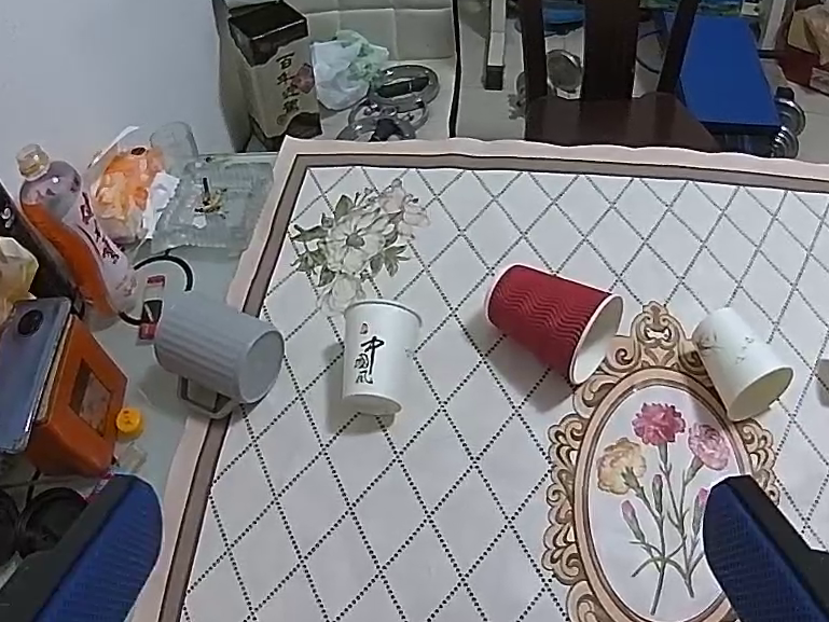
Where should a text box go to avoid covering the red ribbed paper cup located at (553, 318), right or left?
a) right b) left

b

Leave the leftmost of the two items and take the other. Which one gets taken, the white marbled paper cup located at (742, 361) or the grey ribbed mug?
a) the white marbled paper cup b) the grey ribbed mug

a

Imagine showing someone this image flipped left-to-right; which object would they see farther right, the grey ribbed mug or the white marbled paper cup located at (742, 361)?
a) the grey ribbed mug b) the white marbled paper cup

a

